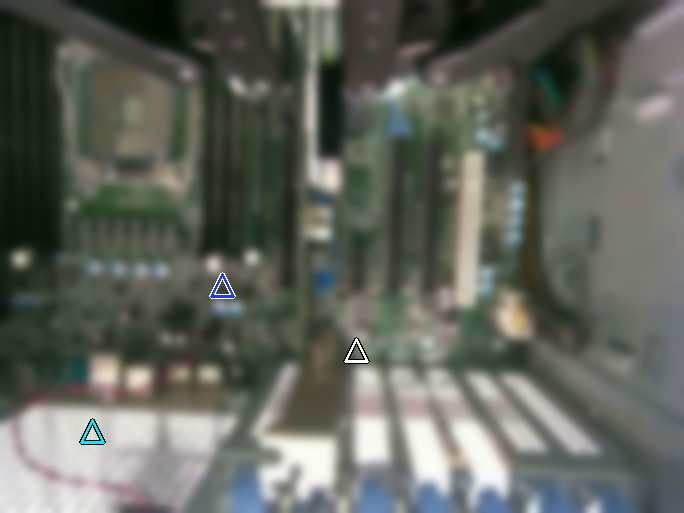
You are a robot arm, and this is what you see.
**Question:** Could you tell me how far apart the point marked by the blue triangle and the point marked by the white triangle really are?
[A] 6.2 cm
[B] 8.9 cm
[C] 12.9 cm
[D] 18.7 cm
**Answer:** B

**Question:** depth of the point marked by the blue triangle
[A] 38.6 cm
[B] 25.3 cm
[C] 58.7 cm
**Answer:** B

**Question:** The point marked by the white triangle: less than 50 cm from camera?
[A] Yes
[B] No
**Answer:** A

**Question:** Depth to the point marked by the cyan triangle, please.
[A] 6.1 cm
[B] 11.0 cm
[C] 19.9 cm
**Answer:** C

